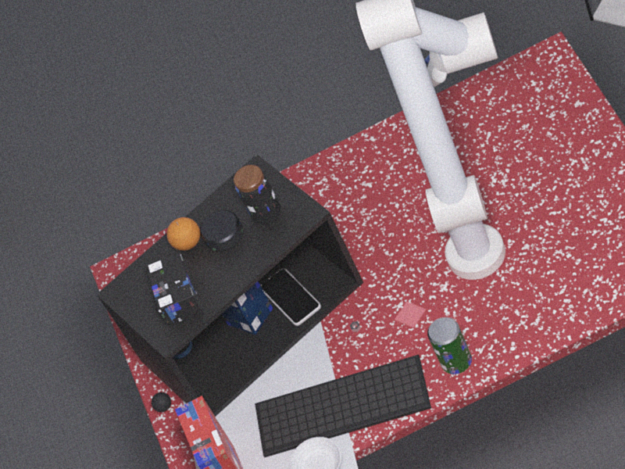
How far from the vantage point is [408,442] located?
5.12 meters

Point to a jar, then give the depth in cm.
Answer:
[257, 195], 415.2 cm

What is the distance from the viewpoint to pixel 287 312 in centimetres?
439.1

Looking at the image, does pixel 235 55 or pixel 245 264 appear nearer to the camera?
pixel 245 264

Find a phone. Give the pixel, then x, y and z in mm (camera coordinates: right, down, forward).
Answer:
[290, 297], at (-48, 134, 4412)

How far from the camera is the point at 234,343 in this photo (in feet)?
14.42

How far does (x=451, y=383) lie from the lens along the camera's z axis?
4.20 meters

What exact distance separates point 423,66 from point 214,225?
0.57 meters

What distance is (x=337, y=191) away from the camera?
4.57 m

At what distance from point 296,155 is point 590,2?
3.045 feet

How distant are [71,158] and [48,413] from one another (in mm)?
870

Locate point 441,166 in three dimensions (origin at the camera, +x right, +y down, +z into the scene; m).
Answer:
(0.256, -0.134, 4.106)

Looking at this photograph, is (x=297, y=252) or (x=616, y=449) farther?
(x=616, y=449)

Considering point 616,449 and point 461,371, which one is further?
point 616,449

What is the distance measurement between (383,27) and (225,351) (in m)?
0.88

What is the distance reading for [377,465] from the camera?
201.22 inches

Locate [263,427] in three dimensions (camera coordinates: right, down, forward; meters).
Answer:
(-0.100, 0.398, 4.243)

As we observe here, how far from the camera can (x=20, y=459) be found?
543.9 cm

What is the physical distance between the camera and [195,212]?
430.7 centimetres
